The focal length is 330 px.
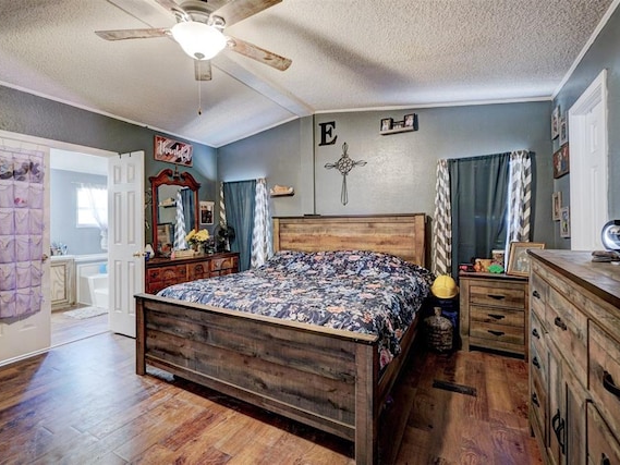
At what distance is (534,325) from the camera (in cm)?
181

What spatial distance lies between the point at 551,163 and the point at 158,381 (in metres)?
4.28

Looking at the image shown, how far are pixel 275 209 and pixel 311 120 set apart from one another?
4.54ft

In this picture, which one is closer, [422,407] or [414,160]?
[422,407]

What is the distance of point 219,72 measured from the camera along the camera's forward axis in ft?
10.5

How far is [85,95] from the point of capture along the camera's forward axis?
3.28 meters

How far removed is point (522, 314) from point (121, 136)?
480 cm

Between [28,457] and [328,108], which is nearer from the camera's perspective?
[28,457]

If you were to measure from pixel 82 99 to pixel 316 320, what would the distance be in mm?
3399

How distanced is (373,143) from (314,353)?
306cm

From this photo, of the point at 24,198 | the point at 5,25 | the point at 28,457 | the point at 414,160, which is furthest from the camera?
the point at 414,160

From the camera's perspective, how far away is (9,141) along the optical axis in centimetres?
294

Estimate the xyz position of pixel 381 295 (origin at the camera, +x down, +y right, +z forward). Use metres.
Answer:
(0.48, 0.54, 2.48)

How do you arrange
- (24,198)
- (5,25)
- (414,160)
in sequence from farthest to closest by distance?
(414,160), (24,198), (5,25)

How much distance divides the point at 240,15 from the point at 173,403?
2.58m

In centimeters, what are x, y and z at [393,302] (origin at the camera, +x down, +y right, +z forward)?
(51, 61, 243)

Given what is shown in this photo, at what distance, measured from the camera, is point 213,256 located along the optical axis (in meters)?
4.60

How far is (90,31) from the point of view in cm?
237

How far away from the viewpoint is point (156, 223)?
4.27 m

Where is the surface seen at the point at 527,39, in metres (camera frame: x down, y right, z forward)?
(-1.38, 1.55, 2.40)

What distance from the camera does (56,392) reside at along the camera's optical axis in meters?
2.47

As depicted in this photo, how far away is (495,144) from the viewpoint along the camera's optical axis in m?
3.69

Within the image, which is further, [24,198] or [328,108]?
[328,108]
